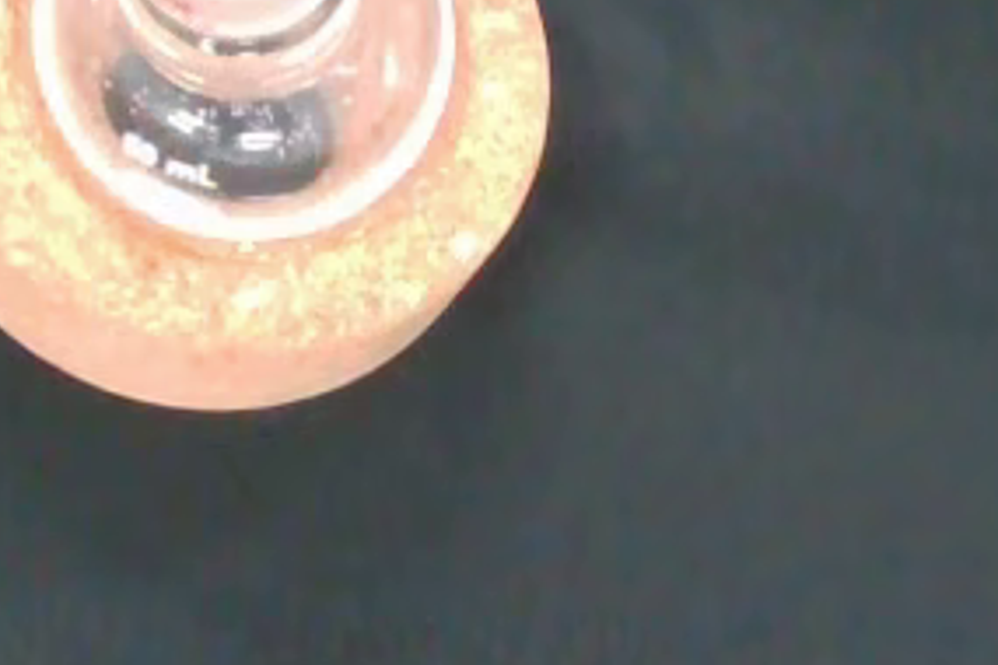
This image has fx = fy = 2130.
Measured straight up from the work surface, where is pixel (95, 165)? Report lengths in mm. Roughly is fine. 31
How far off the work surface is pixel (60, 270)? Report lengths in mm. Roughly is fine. 29
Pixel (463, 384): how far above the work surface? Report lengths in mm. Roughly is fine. 0
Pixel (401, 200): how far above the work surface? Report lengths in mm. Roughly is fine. 30
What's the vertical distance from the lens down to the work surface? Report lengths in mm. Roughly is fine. 274
